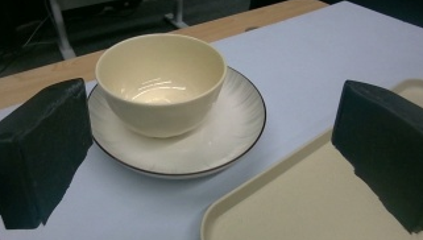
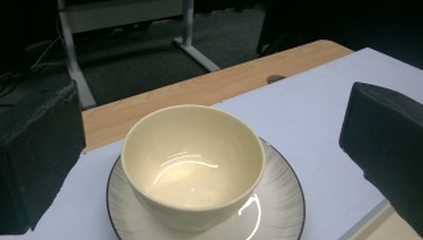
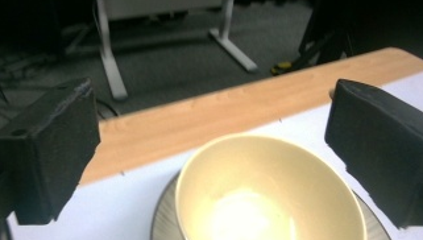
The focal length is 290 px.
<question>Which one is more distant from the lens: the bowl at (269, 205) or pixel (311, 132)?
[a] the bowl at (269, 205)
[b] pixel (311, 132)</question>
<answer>b</answer>
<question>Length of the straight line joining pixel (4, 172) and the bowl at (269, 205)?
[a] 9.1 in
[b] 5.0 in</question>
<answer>a</answer>
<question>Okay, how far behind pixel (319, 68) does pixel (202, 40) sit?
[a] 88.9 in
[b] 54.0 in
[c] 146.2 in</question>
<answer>b</answer>
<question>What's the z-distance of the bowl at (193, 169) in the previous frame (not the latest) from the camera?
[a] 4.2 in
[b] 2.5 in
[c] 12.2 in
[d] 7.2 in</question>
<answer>c</answer>
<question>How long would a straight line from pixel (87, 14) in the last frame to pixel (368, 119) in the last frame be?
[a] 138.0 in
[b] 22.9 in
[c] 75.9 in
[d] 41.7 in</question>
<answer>c</answer>
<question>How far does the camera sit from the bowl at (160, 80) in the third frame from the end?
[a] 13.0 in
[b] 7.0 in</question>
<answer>a</answer>
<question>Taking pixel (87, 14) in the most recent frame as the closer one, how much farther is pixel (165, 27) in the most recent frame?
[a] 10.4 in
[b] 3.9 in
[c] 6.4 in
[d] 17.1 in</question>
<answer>a</answer>
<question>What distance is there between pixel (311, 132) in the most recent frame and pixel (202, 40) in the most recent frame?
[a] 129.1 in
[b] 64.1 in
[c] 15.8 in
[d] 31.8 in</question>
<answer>b</answer>
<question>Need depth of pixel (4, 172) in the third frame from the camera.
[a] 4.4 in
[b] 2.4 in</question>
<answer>b</answer>
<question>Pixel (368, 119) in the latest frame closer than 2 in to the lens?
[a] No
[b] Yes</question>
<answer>a</answer>
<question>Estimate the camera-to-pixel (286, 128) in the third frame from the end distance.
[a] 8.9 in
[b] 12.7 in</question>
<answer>b</answer>
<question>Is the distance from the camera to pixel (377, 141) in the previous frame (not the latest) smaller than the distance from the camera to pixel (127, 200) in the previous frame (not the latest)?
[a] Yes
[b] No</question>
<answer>a</answer>
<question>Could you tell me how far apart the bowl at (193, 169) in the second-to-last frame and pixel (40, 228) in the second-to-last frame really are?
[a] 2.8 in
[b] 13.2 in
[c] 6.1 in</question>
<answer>c</answer>
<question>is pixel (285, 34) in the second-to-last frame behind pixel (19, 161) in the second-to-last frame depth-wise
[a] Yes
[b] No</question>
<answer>a</answer>
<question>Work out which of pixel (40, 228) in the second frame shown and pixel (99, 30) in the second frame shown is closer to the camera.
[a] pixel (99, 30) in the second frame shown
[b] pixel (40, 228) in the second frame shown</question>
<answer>b</answer>
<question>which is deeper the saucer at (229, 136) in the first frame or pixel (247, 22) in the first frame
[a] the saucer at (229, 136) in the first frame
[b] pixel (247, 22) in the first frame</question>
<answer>b</answer>
